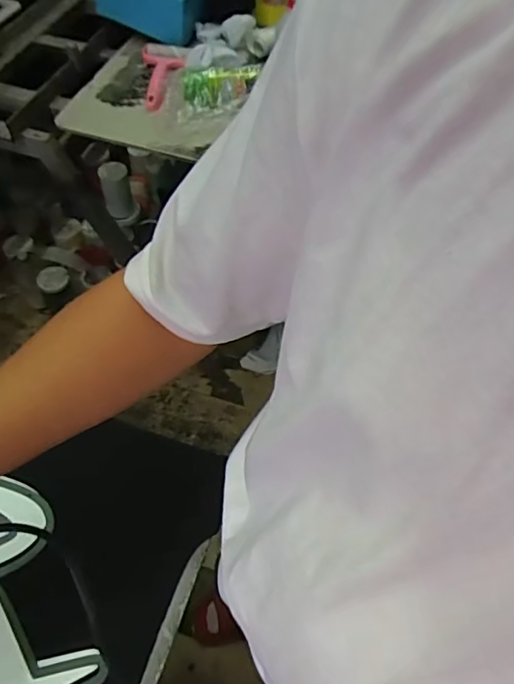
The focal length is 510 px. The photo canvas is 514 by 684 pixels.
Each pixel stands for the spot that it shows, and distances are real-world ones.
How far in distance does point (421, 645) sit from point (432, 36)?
23.0 centimetres

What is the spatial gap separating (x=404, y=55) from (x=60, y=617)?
22.54 inches

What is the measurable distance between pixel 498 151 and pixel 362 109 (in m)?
0.052

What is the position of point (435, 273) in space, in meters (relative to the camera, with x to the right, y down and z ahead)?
(0.058, -0.022, 0.167)

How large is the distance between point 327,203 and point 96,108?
904 mm

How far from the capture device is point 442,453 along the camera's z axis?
0.178m

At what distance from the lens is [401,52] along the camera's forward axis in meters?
0.165

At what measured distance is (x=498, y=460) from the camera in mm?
168

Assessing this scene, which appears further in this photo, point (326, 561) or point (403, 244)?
point (326, 561)

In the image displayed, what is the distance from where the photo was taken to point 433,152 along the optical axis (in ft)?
0.546

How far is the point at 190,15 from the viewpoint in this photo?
43.60 inches

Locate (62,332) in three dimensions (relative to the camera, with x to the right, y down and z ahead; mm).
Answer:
(-133, -7, 351)

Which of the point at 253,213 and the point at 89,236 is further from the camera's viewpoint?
the point at 89,236

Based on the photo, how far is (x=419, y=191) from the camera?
17.0 cm

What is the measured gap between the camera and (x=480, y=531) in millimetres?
181

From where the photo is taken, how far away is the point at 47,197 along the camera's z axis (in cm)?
175.4

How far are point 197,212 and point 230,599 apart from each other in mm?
267

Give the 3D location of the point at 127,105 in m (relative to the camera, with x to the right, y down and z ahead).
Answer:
(-0.257, -0.469, 1.009)

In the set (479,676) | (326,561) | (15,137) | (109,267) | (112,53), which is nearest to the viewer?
(479,676)

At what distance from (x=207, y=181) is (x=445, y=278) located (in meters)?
0.162

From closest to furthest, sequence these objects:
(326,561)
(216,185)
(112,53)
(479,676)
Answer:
(479,676), (326,561), (216,185), (112,53)

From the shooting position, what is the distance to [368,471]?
21.0 centimetres

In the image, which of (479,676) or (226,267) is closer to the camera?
(479,676)
